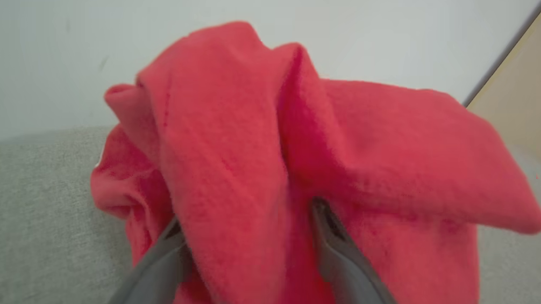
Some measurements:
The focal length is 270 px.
proximity winner point (308, 40) vs point (97, 101):
Point (97, 101)
greater camera distance (point (61, 12), point (77, 110)):
Point (77, 110)
point (328, 16) range from camera:
430 mm
